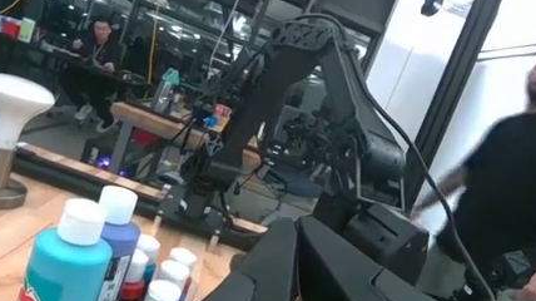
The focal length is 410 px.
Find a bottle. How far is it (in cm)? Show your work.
Pixel: (70, 255)
Endpoints: (33, 252), (104, 273)
Apparent size = √((104 - 33)² + (273 - 252)²) = 74 px
True size ≈ 4.6 cm
Distance from the camera = focal length · true size / apparent size = 410 · 4.6 / 74 = 25.5 cm
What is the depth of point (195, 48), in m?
3.889
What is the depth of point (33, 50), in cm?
354.3
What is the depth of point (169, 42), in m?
3.831
